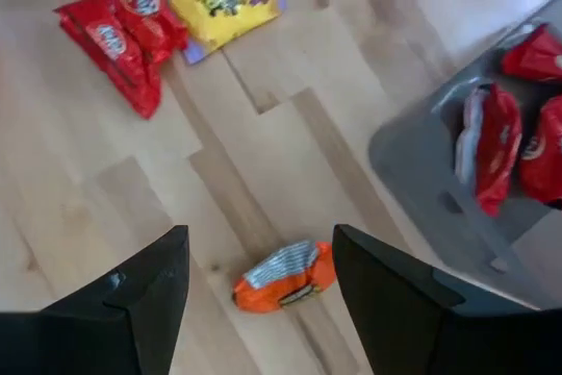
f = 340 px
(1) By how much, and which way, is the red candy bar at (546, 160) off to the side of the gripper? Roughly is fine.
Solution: right by 19 cm
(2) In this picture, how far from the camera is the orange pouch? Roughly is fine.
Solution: roughly 21 cm
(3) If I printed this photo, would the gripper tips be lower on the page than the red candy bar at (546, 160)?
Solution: yes
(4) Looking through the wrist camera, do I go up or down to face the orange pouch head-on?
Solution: down
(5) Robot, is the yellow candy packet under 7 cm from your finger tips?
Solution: no
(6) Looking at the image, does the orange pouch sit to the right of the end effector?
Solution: yes
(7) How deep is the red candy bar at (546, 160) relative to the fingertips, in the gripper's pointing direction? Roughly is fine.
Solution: roughly 12 cm
